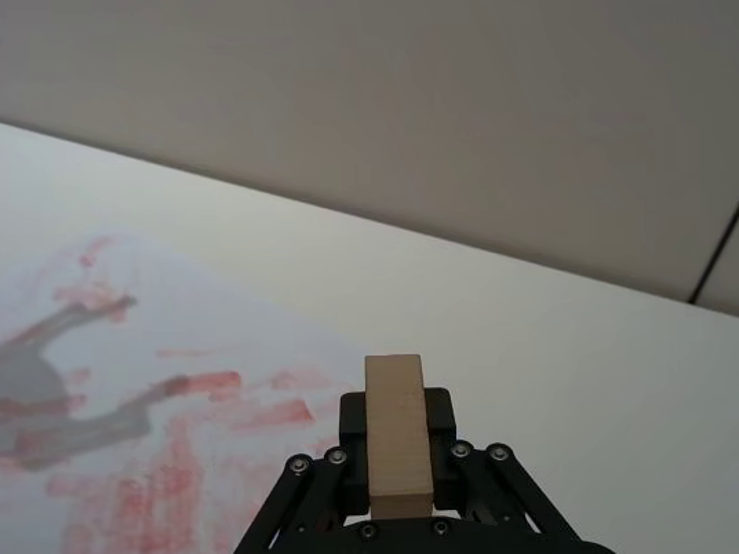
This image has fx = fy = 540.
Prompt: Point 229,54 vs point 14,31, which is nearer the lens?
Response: point 229,54

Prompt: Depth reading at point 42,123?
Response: approx. 55.2 cm

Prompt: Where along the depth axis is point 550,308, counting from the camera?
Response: approx. 35.6 cm

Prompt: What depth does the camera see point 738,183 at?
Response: approx. 30.5 cm

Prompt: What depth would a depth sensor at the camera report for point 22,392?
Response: approx. 31.3 cm

